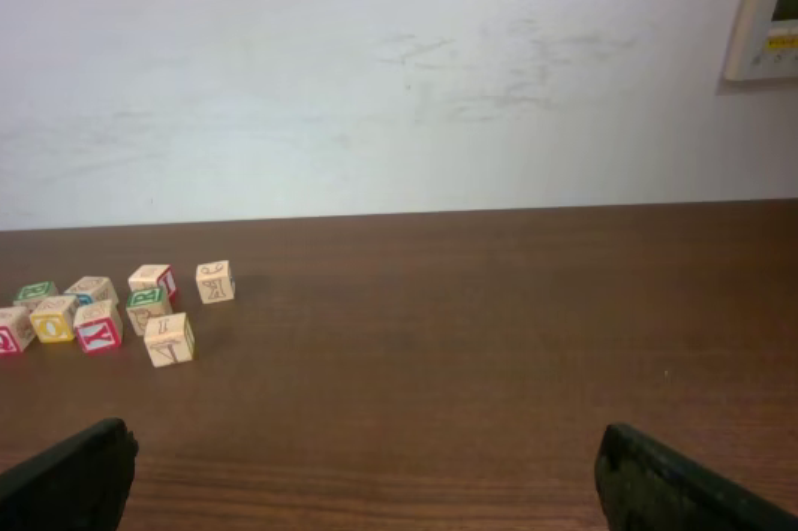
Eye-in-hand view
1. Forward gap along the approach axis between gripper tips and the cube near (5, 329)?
11.0 inches.
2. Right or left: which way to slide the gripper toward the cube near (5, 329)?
Left.
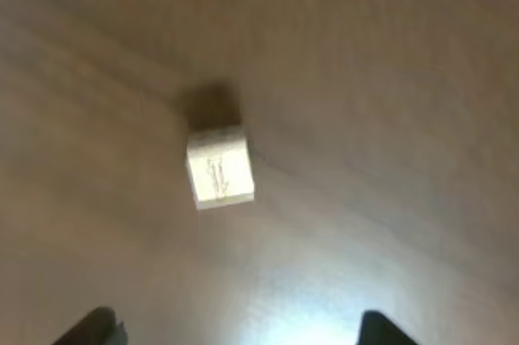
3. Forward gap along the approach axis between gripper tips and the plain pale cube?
6.4 inches.
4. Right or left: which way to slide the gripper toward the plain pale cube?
Left.
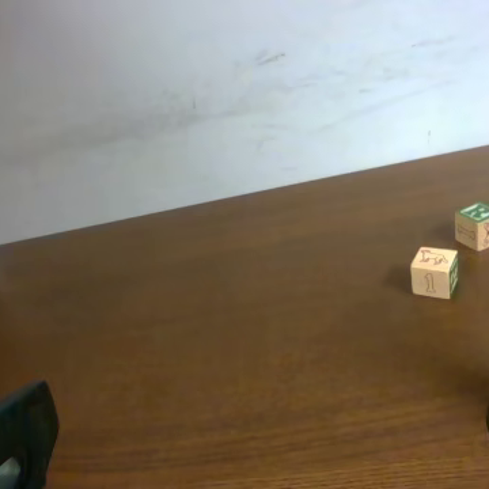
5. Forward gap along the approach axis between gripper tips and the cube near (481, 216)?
11.5 inches.
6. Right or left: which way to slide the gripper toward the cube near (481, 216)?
Right.
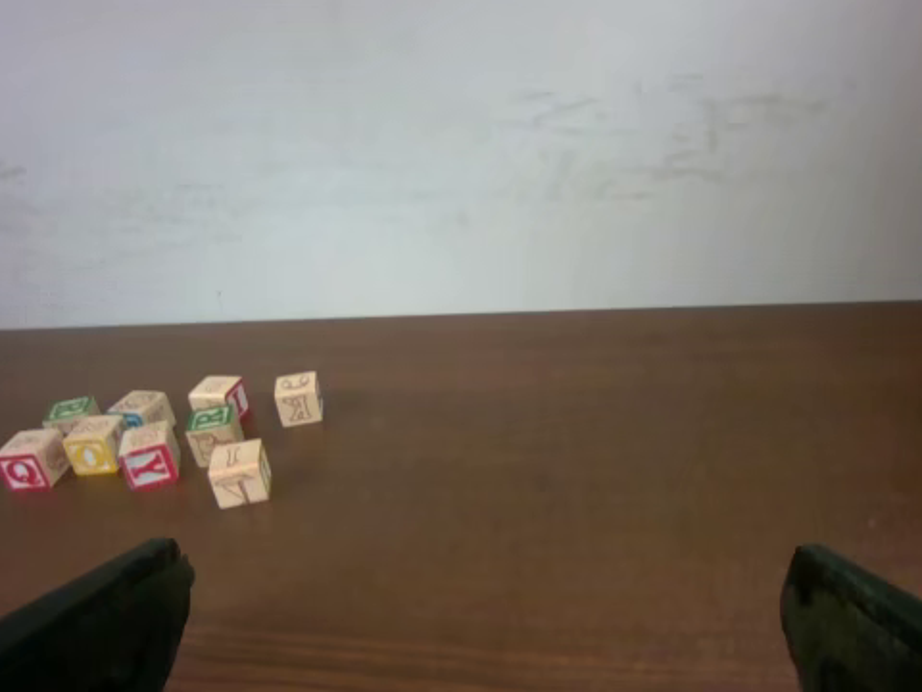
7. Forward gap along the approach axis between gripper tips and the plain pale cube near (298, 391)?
13.2 inches.
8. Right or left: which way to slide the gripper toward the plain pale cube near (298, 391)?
Left.
